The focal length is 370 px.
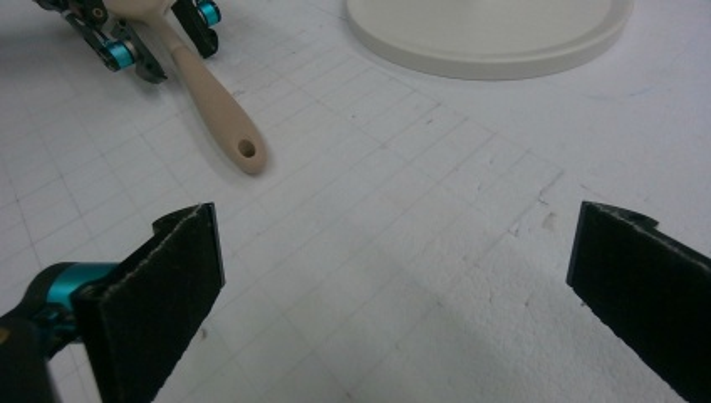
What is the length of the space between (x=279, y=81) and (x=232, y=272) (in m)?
0.141

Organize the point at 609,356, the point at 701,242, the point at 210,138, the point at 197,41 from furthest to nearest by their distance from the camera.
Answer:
the point at 197,41
the point at 210,138
the point at 701,242
the point at 609,356

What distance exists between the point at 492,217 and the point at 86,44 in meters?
0.353

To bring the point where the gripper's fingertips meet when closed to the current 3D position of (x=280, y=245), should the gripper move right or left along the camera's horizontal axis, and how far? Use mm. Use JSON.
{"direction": "left", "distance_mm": 42}

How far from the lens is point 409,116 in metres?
0.211

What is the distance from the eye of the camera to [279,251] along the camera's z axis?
16.3 cm

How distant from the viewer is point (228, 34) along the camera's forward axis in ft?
0.964

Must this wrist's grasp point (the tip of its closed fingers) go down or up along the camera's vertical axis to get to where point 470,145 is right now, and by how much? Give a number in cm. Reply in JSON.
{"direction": "up", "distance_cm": 3.6}

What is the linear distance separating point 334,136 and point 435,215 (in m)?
0.076

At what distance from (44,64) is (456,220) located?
344mm

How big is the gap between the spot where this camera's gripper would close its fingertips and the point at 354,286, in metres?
0.048

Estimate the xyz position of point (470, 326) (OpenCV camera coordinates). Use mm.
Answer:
(43, 47, 135)

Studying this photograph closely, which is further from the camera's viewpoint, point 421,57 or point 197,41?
point 197,41

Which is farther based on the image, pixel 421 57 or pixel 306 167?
pixel 421 57

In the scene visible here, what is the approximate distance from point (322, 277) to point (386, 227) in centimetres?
3.7

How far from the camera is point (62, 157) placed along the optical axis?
0.716 ft

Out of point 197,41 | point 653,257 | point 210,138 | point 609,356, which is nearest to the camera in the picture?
point 653,257

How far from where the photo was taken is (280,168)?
0.195 metres

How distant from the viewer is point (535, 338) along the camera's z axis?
13.0cm

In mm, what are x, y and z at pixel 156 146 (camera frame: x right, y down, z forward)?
(-118, -32, 215)

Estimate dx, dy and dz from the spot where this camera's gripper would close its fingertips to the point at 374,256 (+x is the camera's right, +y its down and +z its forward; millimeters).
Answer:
(0, 17, 45)

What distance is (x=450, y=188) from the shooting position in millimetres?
176

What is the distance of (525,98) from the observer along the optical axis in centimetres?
21.1

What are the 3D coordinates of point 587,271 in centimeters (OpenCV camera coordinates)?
(5.3, 1.6, 8.3)

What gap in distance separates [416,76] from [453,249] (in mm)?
128

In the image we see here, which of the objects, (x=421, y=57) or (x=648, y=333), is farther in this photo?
(x=421, y=57)

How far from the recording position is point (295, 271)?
6.16 inches
